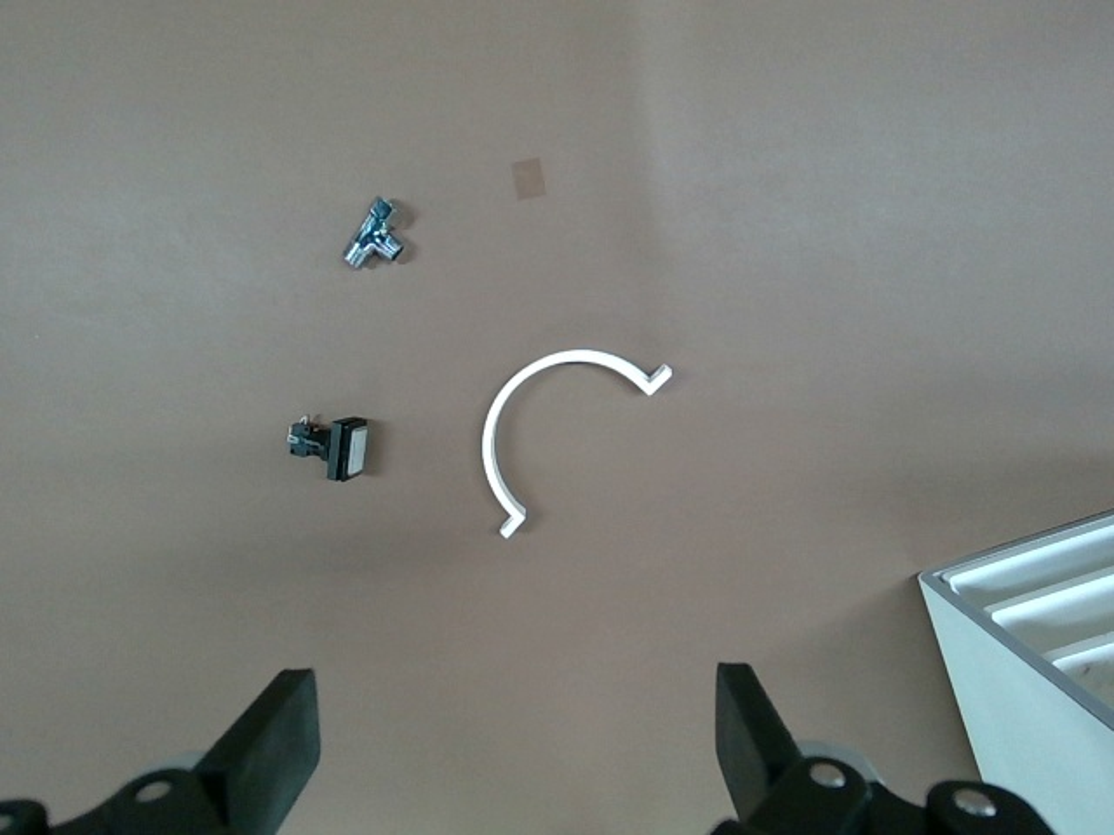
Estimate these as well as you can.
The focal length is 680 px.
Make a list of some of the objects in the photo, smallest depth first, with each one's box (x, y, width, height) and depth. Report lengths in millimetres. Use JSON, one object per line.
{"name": "white divided box", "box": [919, 513, 195, 322], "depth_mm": 501}
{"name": "metal T-shaped pipe fitting", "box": [343, 197, 61, 73], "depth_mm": 538}
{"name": "white curved plastic part", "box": [482, 350, 190, 189], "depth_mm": 549}
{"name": "black electrical connector", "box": [287, 416, 82, 66], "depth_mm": 553}

